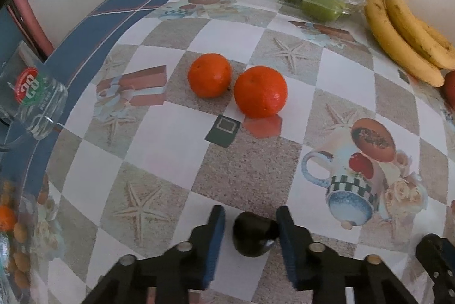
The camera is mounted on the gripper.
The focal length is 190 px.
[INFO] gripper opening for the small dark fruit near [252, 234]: 26 mm
